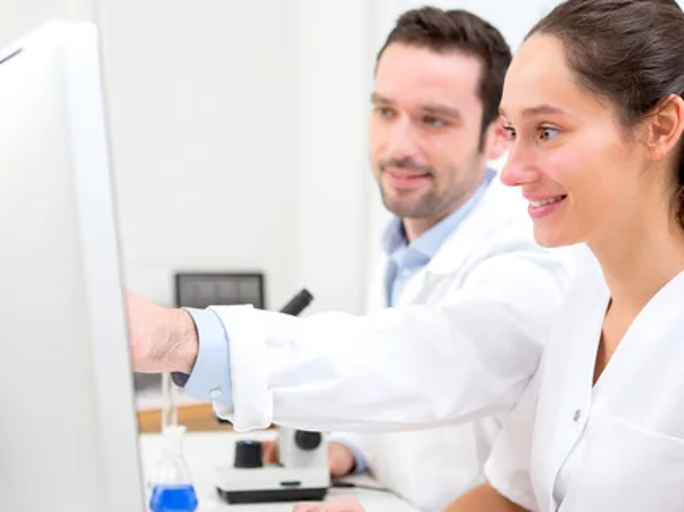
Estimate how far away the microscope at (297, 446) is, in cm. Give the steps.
Endpoints: (303, 289), (312, 501)
Physical size ≈ 34.1 cm
Apparent size = √((312 - 303)² + (501 - 289)²) = 212 px
Focal length ≈ 1060 px
Depth = focal length × physical size / apparent size = 1060 × 34.1 / 212 = 170.5 cm
